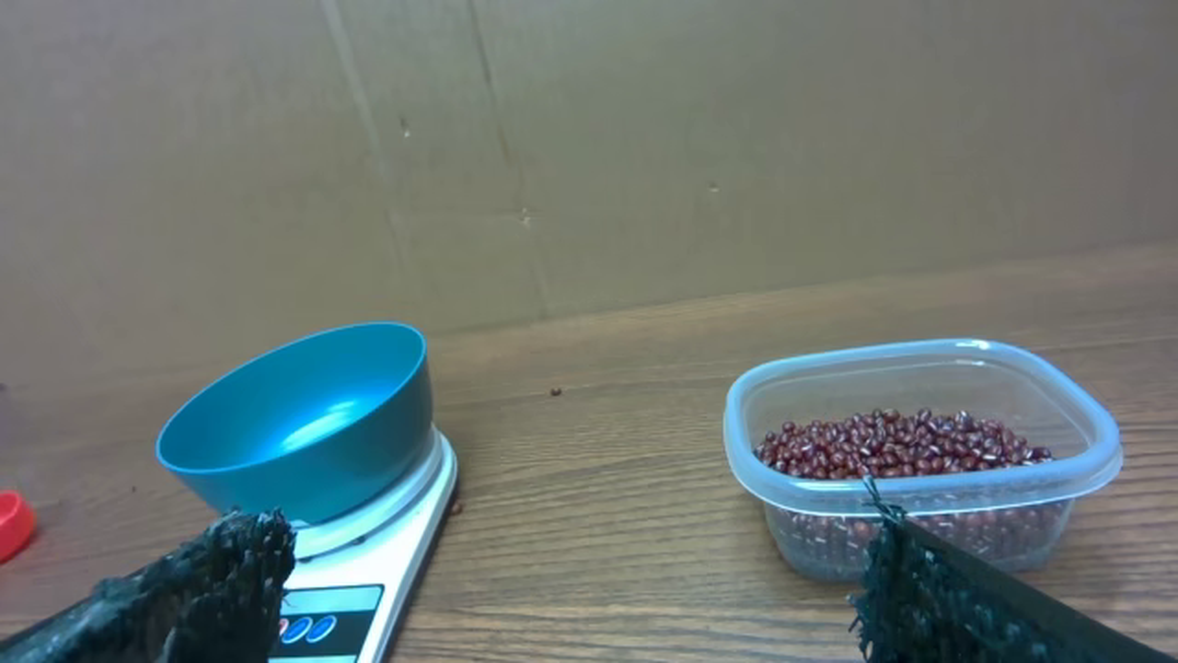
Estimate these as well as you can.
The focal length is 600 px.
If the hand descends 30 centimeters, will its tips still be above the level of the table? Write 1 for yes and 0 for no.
0
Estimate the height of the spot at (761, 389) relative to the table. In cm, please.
about 6.7 centimeters
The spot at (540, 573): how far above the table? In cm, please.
about 0.0 centimeters
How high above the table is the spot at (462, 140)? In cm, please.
about 20.0 centimeters
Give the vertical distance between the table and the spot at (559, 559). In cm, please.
about 0.0 centimeters
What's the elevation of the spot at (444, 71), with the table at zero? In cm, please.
about 26.5 centimeters
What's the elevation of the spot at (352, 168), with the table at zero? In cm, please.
about 19.6 centimeters
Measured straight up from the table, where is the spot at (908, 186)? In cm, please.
about 8.3 centimeters
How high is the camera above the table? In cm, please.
about 25.8 centimeters
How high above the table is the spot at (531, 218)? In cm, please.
about 11.1 centimeters
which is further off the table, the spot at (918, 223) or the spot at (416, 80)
the spot at (416, 80)
